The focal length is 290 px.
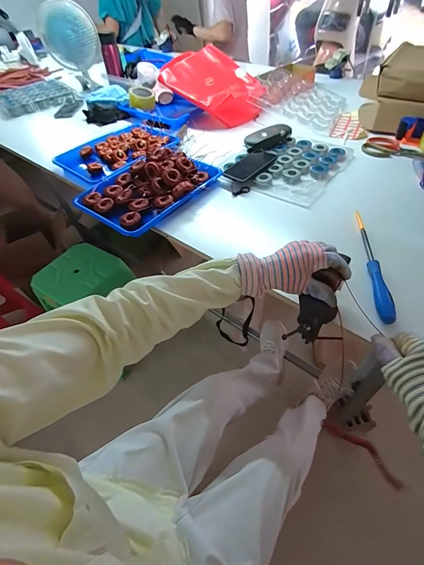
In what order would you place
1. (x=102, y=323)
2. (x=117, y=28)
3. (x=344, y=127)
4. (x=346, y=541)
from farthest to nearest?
(x=117, y=28)
(x=344, y=127)
(x=346, y=541)
(x=102, y=323)

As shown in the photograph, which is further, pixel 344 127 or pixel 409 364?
pixel 344 127

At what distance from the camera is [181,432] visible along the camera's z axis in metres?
0.555

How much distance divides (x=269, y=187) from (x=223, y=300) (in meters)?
0.465

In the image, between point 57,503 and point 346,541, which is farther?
point 346,541

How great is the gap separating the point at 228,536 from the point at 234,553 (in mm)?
23

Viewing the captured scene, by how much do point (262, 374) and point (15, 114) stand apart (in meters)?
1.460

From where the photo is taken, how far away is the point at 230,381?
2.204 ft

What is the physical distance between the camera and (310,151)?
82.8 cm

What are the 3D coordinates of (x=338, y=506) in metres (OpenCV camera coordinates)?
(0.413, 0.731, 0.879)

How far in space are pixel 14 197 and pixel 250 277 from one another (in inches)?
61.27

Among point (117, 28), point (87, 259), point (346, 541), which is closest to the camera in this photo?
point (346, 541)

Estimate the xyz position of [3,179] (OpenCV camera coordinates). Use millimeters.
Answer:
(-923, -456, 1389)

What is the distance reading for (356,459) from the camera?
96.4 cm

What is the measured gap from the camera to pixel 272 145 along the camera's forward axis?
869 mm

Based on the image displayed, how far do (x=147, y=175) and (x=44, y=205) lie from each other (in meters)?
1.114

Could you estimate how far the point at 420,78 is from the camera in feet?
2.564

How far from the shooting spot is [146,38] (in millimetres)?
2231

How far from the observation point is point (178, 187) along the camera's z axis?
71.8cm

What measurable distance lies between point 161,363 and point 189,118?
3.167ft

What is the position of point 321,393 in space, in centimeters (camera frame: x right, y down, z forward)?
(33.4, 33.6, 83.0)

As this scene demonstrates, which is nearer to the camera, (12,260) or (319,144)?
(319,144)

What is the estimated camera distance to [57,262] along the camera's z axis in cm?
108.9
